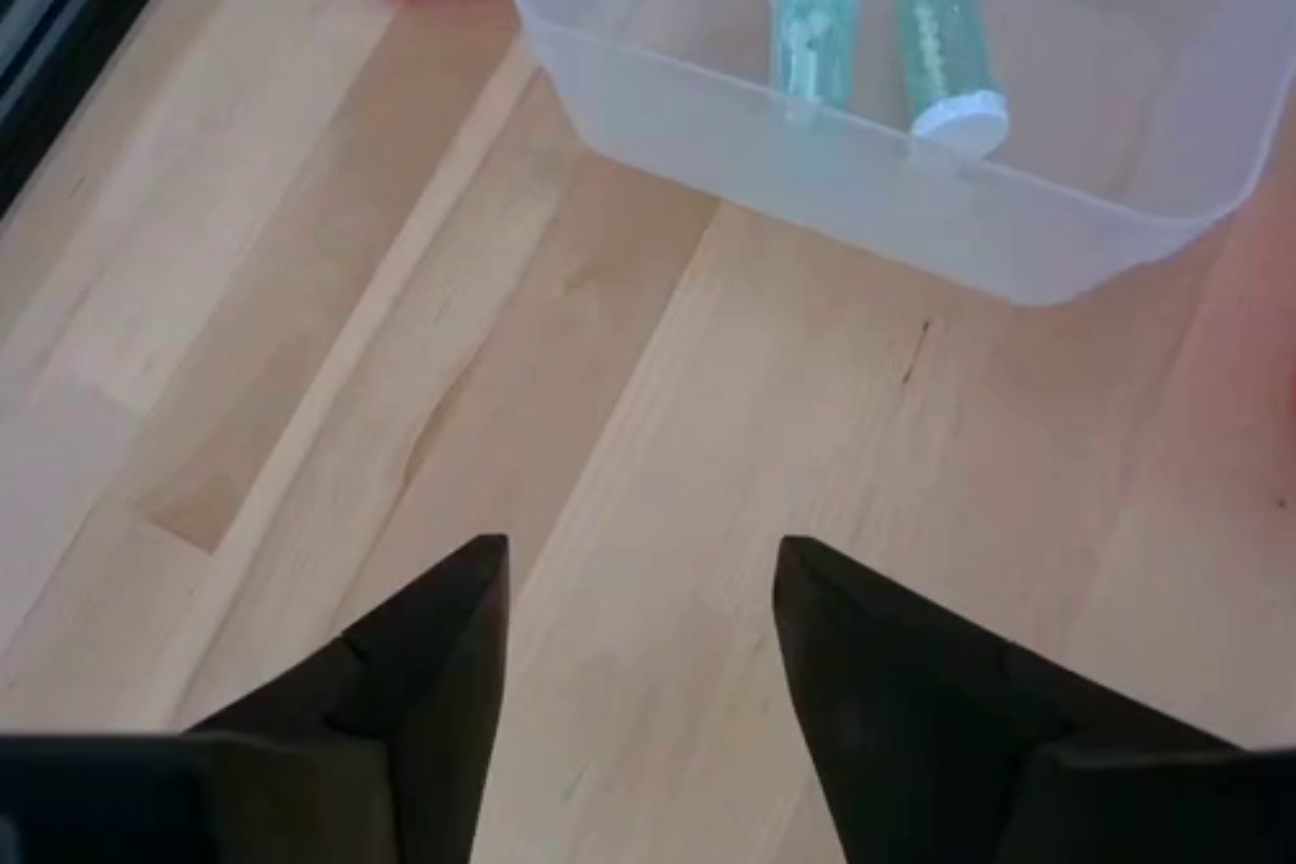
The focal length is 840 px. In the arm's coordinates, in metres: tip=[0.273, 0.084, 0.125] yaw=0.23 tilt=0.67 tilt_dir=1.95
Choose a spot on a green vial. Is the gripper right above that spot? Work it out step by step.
Green vial: at (960, 109)
Where the gripper would land: (657, 656)
Error right in the image ~ 0.091 m
Error up in the image ~ 0.147 m
Image right, in the arm's axes = (cos(yaw), sin(yaw)) = (cos(0.23), sin(0.23)) = (0.974, 0.228)
Image up, in the arm's axes = (-sin(yaw), cos(yaw)) = (-0.228, 0.974)
Move = error right * image right + error up * image up = 0.091 * (0.974, 0.228) + 0.147 * (-0.228, 0.974) = (0.055, 0.164) m
Target = tip + move = (0.273, 0.084) + (0.055, 0.164) = (0.328, 0.248) m
Distance to move = sqrt(0.055**2 + 0.164**2) = 0.173 m
Lined up (within 0.02 m)? 0.173 >= 0.02, so no
